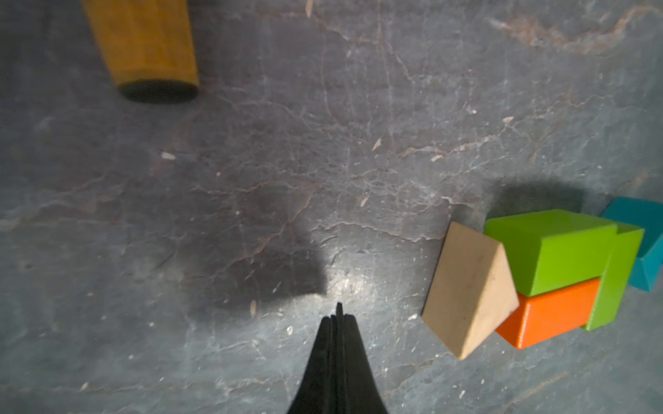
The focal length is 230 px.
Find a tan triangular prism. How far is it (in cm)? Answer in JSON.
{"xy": [473, 296], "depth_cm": 11.0}
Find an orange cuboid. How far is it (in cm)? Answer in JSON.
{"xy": [549, 314], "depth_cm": 12.4}
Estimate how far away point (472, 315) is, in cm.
10.9
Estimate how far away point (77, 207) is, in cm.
7.5
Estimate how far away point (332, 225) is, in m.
0.105
